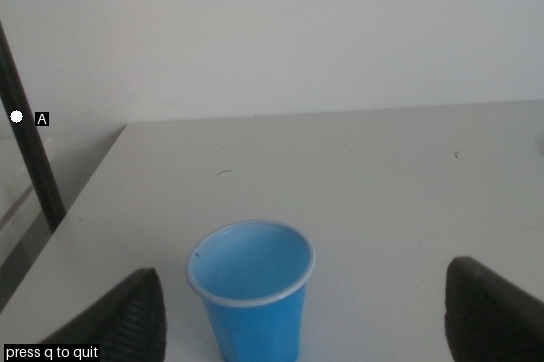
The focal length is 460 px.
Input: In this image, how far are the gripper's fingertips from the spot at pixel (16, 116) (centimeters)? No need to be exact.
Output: 38 cm
